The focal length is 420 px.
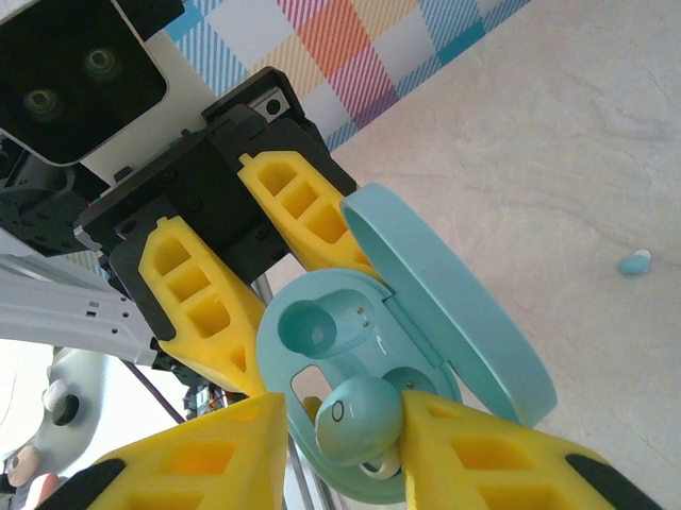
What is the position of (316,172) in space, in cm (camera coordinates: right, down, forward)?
(-0.6, -2.6, 12.8)

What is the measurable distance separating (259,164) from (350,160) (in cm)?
52.6

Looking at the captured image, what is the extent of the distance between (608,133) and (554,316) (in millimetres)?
220

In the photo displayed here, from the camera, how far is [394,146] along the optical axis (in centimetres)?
60.9

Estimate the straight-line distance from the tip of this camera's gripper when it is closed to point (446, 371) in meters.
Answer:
0.026

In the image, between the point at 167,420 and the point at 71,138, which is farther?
the point at 167,420

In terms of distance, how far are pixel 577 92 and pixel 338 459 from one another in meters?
0.556

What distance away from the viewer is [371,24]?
621mm

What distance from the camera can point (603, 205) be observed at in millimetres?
415

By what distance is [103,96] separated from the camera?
111 millimetres

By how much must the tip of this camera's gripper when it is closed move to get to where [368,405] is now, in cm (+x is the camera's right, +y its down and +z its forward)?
(0.5, -0.6, -1.2)

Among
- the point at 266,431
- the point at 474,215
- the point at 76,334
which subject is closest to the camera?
the point at 266,431

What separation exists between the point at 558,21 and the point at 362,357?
65.5 centimetres

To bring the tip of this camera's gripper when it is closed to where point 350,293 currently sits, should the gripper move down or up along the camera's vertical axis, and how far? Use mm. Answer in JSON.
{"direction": "up", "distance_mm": 25}

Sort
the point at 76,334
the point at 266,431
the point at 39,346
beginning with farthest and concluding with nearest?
the point at 39,346, the point at 76,334, the point at 266,431

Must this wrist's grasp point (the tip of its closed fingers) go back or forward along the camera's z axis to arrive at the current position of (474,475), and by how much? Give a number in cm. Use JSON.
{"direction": "back", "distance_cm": 3.4}

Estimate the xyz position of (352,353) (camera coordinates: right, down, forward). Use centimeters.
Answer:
(0.4, 2.4, 10.2)

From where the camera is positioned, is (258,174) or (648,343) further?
(648,343)

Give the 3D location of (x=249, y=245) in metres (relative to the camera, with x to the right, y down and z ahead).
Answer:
(-0.034, -0.004, 0.168)

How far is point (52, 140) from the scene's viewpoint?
0.112 meters

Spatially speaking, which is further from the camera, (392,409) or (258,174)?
(258,174)

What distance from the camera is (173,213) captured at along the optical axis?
13.1 cm

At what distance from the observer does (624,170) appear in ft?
1.383

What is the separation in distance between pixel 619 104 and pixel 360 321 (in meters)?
0.505

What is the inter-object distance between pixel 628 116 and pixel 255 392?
51.5cm

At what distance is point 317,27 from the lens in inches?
23.41

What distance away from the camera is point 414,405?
0.081m
